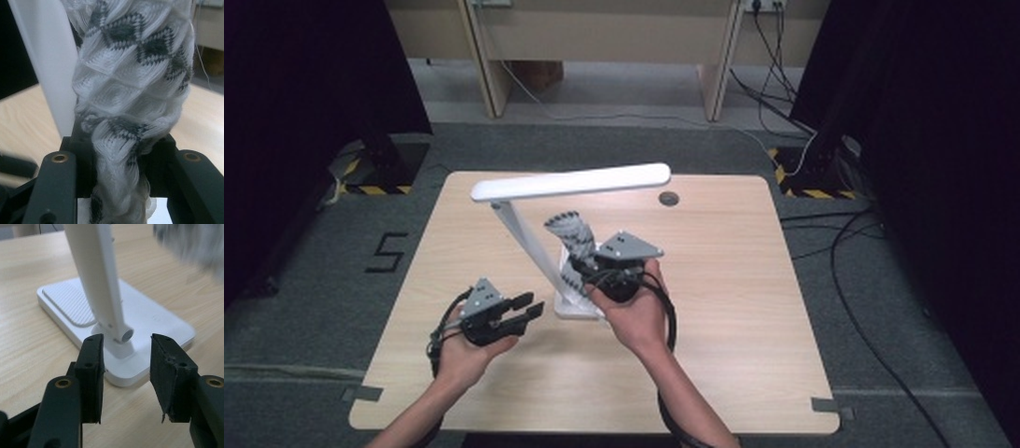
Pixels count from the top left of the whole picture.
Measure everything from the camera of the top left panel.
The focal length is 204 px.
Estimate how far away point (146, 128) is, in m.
0.073
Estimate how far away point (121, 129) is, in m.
0.074
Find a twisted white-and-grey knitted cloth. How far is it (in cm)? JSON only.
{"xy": [131, 76], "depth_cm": 6.9}
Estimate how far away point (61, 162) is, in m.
0.066
